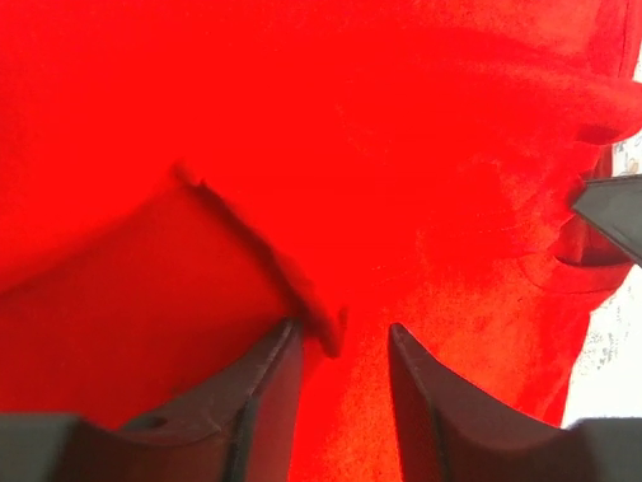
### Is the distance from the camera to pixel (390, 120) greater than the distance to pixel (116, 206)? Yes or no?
yes

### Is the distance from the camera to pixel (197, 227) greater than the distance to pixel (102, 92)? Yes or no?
yes

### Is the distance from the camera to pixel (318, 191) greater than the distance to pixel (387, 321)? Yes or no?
no

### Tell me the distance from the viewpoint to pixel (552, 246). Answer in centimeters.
23.0cm

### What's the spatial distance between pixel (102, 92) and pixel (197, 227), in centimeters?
3.5cm

